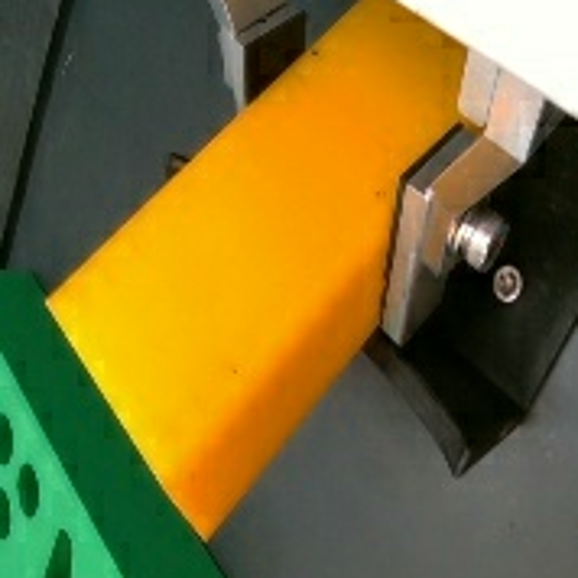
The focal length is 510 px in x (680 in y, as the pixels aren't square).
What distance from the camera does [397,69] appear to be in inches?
5.49

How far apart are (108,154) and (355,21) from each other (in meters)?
0.21

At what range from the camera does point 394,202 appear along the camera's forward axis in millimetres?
129

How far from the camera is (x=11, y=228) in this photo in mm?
378

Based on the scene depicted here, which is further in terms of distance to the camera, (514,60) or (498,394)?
(498,394)

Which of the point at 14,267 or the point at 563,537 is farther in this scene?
the point at 14,267

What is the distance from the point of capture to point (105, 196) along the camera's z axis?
316 mm

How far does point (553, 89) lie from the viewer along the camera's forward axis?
6.9 cm

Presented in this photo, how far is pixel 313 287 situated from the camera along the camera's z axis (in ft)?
0.38

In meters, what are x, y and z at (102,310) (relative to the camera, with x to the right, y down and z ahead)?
(-0.039, 0.003, 0.107)

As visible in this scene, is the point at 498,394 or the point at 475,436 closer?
the point at 475,436

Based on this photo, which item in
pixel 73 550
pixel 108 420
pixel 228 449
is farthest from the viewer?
pixel 108 420

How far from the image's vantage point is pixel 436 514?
19.3 cm

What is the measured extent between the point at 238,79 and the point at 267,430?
0.266 feet

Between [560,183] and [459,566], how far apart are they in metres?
0.11

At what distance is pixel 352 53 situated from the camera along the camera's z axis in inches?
5.85

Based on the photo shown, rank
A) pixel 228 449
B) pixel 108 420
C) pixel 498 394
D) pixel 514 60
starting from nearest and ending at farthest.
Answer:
pixel 514 60
pixel 228 449
pixel 498 394
pixel 108 420

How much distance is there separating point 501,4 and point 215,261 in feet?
0.22

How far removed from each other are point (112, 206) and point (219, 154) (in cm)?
19.6

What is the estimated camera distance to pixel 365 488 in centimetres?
21.0

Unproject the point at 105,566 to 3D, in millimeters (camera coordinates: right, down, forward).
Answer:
(-84, 96, 228)

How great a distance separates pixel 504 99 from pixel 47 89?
0.33 metres

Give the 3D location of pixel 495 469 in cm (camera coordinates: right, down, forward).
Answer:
(7.6, 5.0, 18.1)
